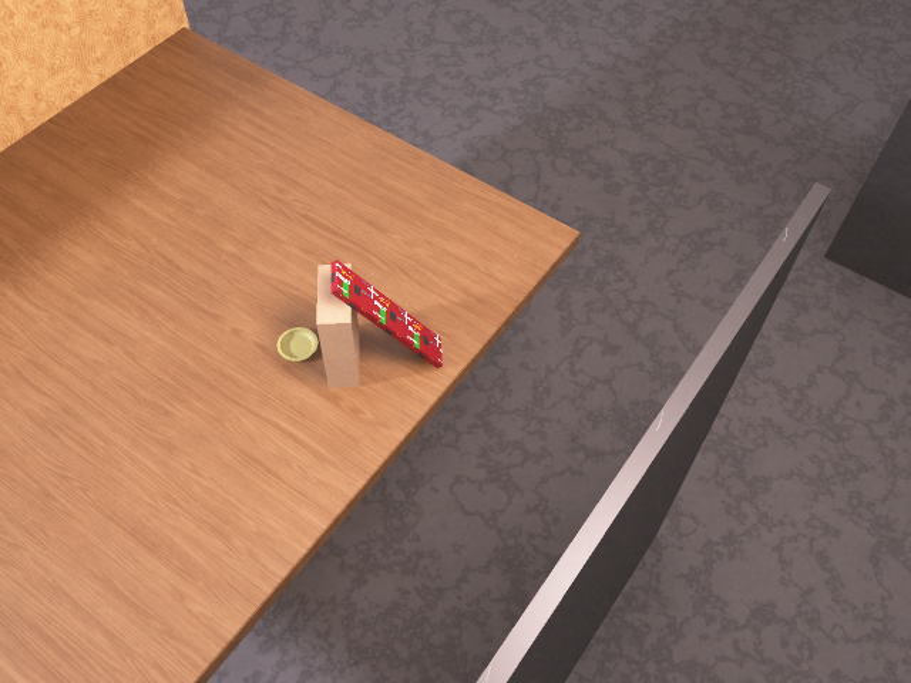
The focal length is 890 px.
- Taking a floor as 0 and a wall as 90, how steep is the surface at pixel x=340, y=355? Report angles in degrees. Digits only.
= 90
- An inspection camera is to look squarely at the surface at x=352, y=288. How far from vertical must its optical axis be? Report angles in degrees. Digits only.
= 54
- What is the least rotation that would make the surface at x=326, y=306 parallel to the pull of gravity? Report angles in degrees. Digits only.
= 90
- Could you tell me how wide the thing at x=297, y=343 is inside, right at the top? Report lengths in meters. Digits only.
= 0.048
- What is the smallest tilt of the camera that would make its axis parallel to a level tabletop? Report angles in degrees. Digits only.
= 55
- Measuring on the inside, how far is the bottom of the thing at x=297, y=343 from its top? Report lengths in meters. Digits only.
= 0.007
